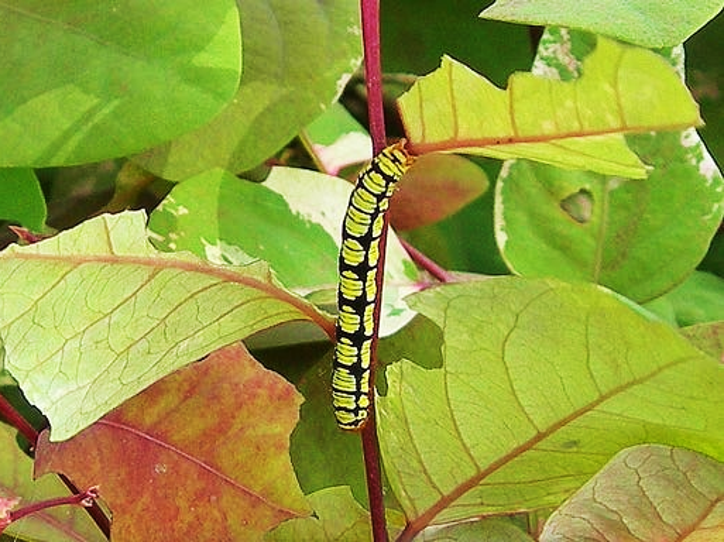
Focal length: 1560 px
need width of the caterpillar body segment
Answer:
Probably around 6 mm.
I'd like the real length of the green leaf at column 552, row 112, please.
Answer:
I'd say 38 mm.
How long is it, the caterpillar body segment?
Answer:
It's about 42 mm long.
